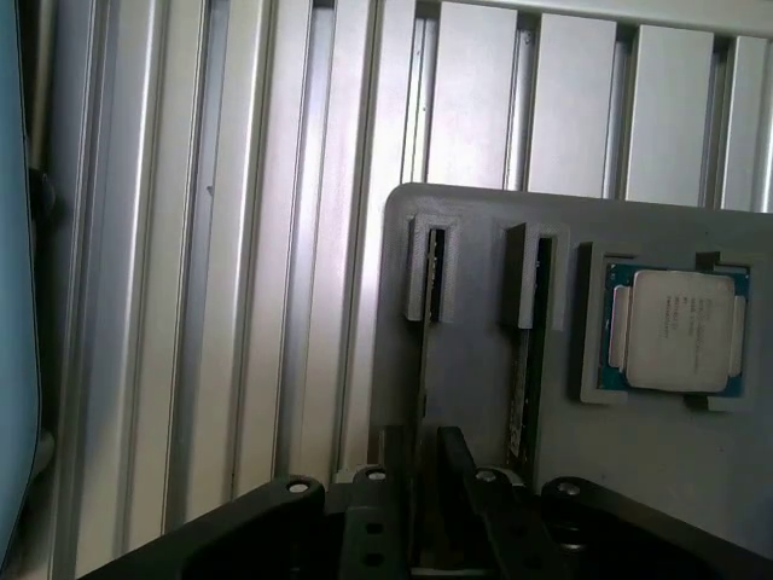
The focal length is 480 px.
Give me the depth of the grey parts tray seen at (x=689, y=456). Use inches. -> Approximately 7.1 in
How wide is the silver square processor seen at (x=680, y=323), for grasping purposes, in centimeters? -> Approximately 3.9 cm
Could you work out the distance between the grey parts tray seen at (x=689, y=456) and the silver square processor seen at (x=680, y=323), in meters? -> Approximately 0.056 m
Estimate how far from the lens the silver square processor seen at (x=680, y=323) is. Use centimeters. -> Approximately 16.6 cm
